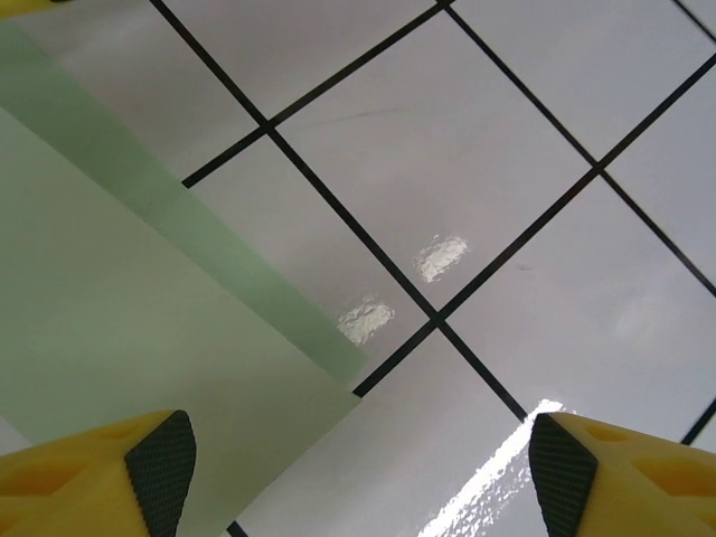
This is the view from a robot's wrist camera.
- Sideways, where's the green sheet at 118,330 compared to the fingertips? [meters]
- left by 0.084 meters
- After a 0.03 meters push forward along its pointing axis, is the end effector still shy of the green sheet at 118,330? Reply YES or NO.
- YES
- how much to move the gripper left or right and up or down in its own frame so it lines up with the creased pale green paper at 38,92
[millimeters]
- left by 122 millimeters, then up by 59 millimeters
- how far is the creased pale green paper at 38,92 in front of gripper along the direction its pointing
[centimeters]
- 10.8 centimeters
